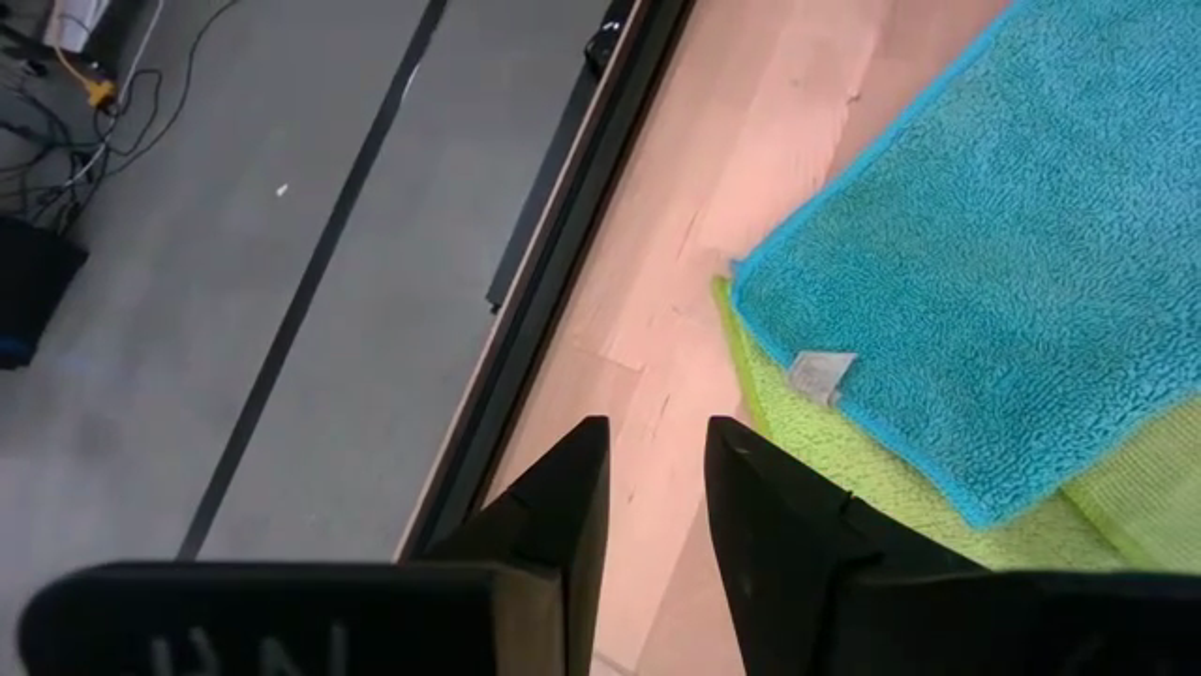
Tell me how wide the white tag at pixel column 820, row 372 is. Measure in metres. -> 0.019
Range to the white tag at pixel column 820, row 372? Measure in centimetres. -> 24.1
